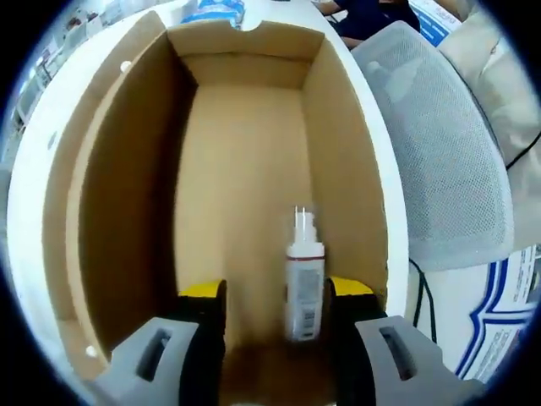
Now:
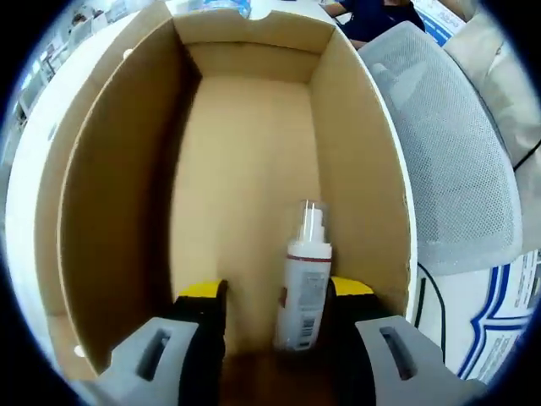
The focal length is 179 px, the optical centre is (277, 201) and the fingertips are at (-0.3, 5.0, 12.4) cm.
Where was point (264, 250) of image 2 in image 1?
[263, 249]
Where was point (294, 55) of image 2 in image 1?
[286, 63]
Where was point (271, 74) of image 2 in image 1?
[264, 82]
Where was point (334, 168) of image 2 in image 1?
[323, 171]
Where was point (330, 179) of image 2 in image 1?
[320, 182]
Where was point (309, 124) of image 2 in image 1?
[301, 129]
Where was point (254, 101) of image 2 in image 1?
[249, 109]
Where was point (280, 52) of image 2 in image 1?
[272, 60]
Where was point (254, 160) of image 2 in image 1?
[249, 165]
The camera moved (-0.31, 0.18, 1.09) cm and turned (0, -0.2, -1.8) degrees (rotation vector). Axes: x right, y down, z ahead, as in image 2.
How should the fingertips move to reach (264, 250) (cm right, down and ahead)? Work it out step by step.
In image 1: (263, 249)
Lens distortion: small
With the camera's turn undone = (263, 249) rotated by (0, 0.2, 1.8) degrees = (262, 249)
Shift in x = 262 - 264 = -2 px, too small to triangulate
Depth by eye ≈ 13.2 cm
Right of the camera = (x - centre x) × depth / focal length = (264 - 277) × 13.2 / 179 = -1.0 cm
Down from the camera = (y - centre y) × depth / focal length = (250 - 201) × 13.2 / 179 = 3.6 cm
Offset = (right, down, depth) - fingertips = (-1.0, 3.6, 13.2) - (-0.3, 5.0, 12.4) = (-0.7, -1.4, 0.8) cm
Between the fingers? maybe
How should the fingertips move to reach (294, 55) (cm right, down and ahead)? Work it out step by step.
In image 1: (286, 63)
Lens distortion: too large to triangulate
Depth by eye ≈ 13.8 cm
Right of the camera ≈ 1.8 cm
Down from the camera ≈ -15.0 cm
Offset = (right, down, depth) - fingertips = (1.8, -15.0, 13.8) - (-0.3, 5.0, 12.4) = (2.1, -20.0, 1.4) cm
Between the fingers? no
